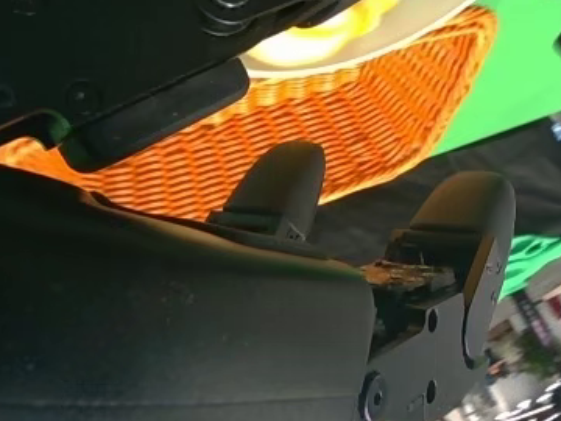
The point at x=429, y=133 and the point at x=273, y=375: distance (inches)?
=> 16.6 inches.
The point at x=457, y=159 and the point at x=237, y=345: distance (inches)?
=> 40.7 inches.
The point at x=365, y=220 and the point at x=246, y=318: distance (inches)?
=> 37.8 inches.
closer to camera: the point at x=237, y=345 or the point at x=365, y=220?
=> The point at x=237, y=345.
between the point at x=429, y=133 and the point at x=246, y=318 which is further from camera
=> The point at x=429, y=133.
